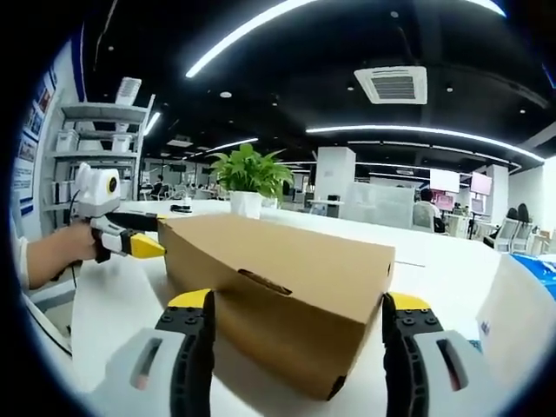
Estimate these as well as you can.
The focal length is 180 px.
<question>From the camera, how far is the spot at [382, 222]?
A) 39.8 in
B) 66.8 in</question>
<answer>A</answer>
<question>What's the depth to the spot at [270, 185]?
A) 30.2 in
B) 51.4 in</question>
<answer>A</answer>
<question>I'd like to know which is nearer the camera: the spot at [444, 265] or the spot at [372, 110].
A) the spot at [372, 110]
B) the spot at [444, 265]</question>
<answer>B</answer>
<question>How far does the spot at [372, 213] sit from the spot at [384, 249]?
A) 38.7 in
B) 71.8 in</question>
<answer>A</answer>
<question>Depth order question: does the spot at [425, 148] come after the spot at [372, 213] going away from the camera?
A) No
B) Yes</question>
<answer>B</answer>
